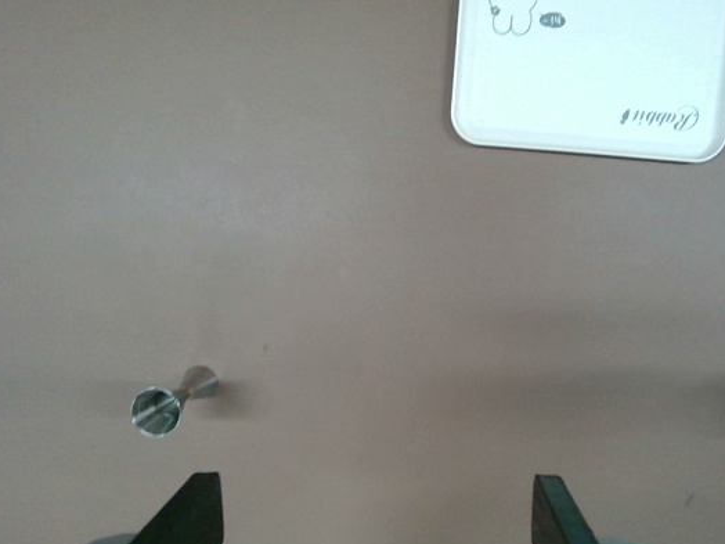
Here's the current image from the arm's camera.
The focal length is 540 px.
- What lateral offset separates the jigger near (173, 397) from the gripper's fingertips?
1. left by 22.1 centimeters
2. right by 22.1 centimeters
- 1. left by 22.1 centimeters
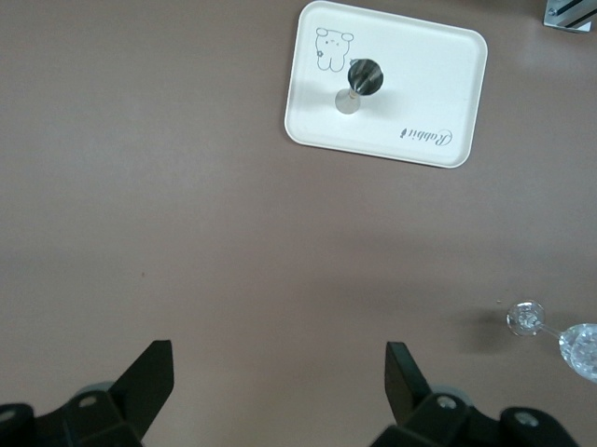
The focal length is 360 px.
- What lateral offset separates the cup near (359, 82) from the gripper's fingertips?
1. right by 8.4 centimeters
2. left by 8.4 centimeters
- 1. right by 8.4 centimeters
